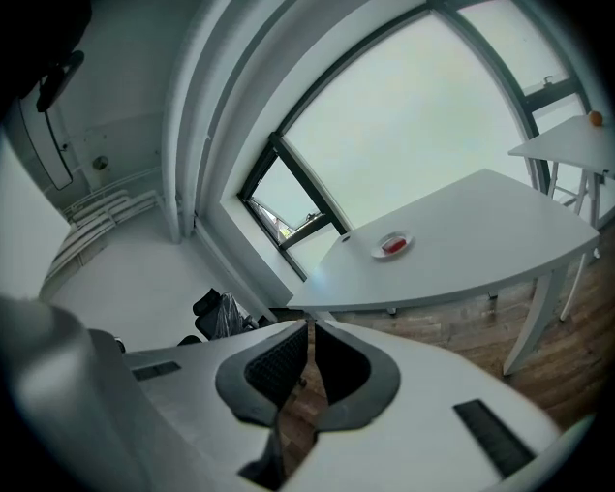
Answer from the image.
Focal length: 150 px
> From this vantage point, how far off is the surface at x=194, y=243?
2.18 m
> How far apart, point to point, are the surface at x=375, y=151 and the surface at x=194, y=243?
2.82 m
> What's the distance to the surface at x=369, y=121 from the camera position?
0.57 m
> Can you estimate how far the surface at x=354, y=133 is from the surface at x=369, y=121?
0.10 m
